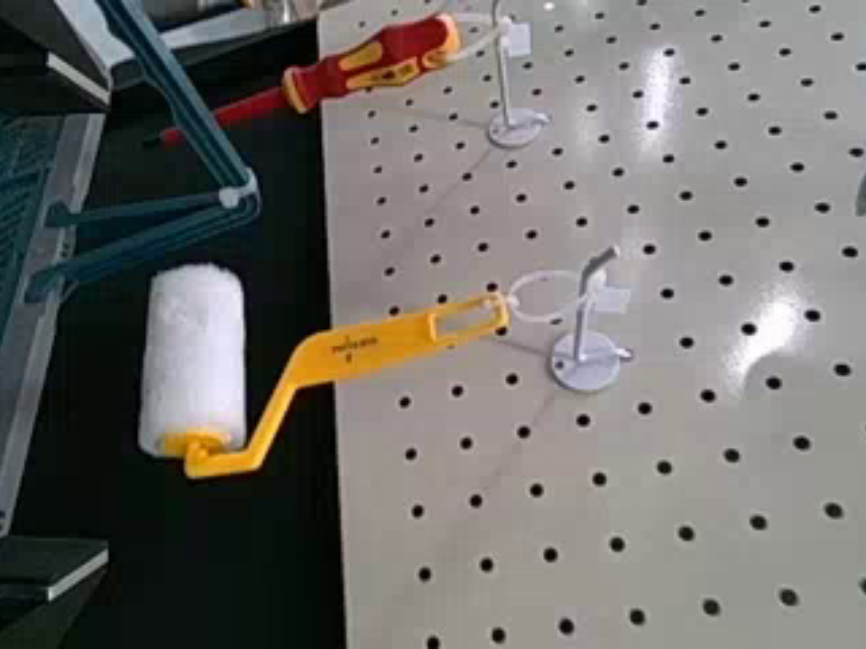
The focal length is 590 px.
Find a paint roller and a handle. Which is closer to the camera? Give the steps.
Paint roller: at (190, 428), depth ≈ 23.0 cm
Handle: at (409, 47), depth ≈ 31.5 cm
Depths: 23.0 < 31.5
Closer to the camera: paint roller
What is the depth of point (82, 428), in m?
0.387
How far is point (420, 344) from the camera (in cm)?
23.8
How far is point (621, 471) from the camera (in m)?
0.267
